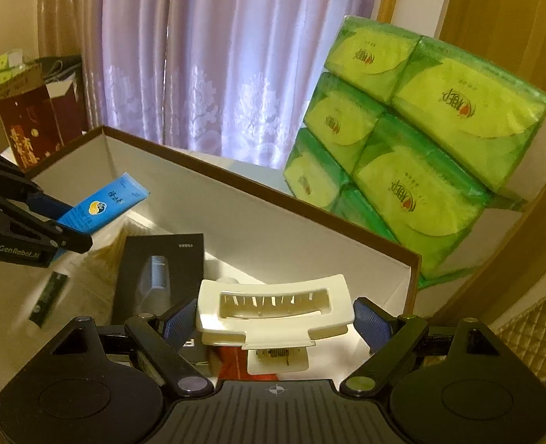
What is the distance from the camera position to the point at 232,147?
55.93 inches

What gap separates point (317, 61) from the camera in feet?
3.32

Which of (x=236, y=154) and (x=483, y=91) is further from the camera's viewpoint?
(x=236, y=154)

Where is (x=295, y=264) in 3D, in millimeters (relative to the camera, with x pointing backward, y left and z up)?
(-247, -20, -37)

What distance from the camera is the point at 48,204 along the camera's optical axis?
195mm

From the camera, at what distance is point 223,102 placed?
1267 millimetres

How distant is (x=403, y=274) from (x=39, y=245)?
0.25 meters

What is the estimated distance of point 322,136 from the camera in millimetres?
328

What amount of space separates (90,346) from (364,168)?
26.1cm

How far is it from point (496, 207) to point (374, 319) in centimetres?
13.5

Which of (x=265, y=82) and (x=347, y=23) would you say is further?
(x=265, y=82)

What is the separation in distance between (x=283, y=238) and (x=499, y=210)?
174 mm

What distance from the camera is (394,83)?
8.76 inches

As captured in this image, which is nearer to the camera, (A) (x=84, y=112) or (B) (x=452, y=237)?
(B) (x=452, y=237)

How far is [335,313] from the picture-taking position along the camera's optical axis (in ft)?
0.43

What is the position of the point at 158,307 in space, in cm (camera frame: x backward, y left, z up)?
(-20.7, 9.1, -6.7)

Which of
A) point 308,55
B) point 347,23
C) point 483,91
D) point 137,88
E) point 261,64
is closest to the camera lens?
point 483,91

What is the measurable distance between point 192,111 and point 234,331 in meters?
1.32

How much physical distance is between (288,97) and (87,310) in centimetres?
114.8

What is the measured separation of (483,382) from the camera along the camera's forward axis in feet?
0.15

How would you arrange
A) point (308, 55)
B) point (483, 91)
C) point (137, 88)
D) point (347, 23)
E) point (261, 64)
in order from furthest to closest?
point (137, 88), point (261, 64), point (308, 55), point (347, 23), point (483, 91)

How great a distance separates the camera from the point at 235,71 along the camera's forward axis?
45.15 inches

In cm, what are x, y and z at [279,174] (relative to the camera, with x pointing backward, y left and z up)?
(-44.0, -1.0, 7.4)
